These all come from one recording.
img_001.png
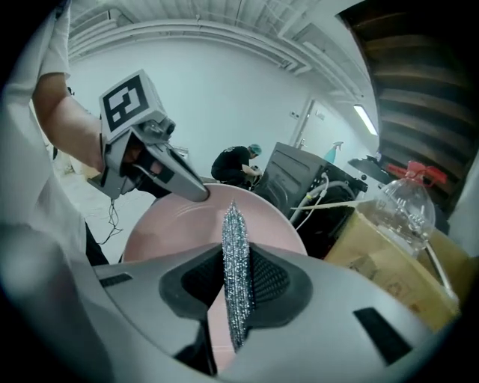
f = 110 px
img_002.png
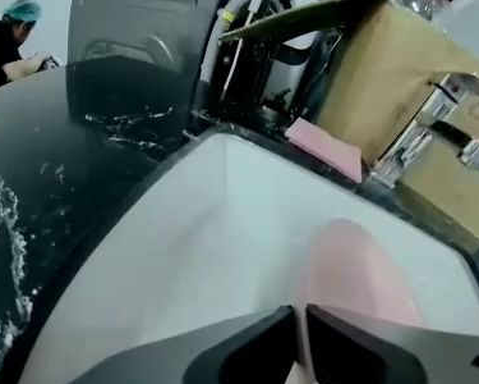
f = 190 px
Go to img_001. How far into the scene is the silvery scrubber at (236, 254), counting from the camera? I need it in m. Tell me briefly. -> I'd estimate 0.082 m.
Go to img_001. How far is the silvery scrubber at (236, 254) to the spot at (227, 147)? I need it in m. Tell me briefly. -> I get 2.098 m.
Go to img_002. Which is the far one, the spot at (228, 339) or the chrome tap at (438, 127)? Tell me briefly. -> The chrome tap at (438, 127) is the more distant one.
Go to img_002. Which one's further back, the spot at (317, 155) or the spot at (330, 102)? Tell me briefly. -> It's the spot at (330, 102).
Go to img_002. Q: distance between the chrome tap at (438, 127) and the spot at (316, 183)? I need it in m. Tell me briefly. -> That's roughly 0.150 m.
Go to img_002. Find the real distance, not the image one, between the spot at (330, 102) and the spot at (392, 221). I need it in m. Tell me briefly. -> Estimated: 0.239 m.
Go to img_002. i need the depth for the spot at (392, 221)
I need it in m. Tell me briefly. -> Looks like 0.190 m.
